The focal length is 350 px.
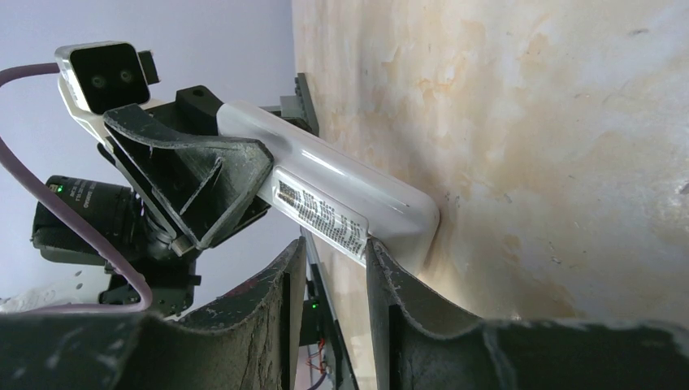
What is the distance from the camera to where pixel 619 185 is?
68 millimetres

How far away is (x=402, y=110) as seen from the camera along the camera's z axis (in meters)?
0.170

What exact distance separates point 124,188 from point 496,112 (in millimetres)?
282

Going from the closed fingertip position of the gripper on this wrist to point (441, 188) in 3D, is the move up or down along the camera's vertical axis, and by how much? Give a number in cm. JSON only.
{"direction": "up", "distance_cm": 2.4}

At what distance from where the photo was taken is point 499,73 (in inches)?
3.90

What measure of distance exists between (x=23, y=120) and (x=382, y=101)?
0.689 metres

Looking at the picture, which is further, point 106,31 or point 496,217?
point 106,31

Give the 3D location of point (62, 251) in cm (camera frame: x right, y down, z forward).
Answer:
(-20.9, 4.0, 25.7)

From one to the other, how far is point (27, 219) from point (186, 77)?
16.00 inches

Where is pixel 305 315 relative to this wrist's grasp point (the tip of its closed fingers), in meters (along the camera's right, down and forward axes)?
(-0.051, 0.143, 0.336)

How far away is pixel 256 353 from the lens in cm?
6.0

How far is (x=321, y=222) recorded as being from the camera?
6.32 inches

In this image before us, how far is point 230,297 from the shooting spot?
8.6cm

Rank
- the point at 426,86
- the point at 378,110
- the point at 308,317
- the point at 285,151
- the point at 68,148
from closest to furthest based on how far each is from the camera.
the point at 426,86
the point at 285,151
the point at 378,110
the point at 308,317
the point at 68,148

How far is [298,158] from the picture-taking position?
0.535ft

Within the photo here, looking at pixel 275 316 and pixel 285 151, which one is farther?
pixel 285 151

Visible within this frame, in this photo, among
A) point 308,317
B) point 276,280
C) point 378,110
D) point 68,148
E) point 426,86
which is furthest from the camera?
point 68,148

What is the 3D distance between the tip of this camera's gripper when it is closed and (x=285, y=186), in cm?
4.0

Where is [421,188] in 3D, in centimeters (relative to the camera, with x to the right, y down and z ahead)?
(3.4, -0.4, 15.8)

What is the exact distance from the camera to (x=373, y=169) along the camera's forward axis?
0.152 metres

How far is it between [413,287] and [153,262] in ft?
0.883

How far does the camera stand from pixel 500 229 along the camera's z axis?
106 mm

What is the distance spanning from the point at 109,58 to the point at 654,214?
284 mm

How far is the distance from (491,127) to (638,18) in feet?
0.149

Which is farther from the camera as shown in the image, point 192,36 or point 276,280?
point 192,36

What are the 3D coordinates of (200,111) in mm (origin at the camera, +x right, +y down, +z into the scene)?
(-95, -56, 230)

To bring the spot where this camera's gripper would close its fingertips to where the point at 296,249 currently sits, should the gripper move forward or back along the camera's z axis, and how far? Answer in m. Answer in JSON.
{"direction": "back", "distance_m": 0.022}
